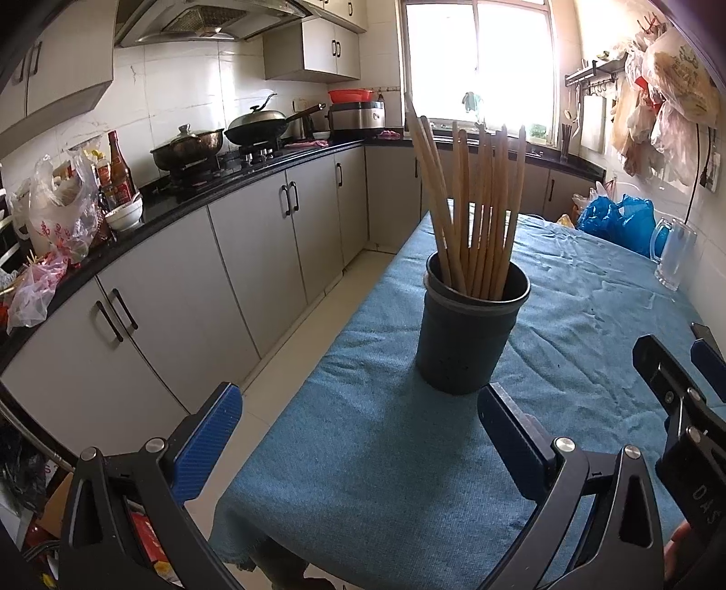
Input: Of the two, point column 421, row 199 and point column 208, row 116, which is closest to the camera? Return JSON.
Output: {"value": "point column 208, row 116"}
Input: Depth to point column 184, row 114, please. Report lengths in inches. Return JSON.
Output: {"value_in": 35.2}
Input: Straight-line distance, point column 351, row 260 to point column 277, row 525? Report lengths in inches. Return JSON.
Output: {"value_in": 68.7}
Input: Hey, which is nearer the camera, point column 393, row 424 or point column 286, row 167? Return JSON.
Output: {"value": "point column 393, row 424"}
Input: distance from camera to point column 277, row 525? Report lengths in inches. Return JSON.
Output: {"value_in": 5.4}
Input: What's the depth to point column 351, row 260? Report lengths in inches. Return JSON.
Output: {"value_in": 72.0}
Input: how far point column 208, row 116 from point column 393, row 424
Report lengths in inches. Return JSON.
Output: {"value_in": 61.0}
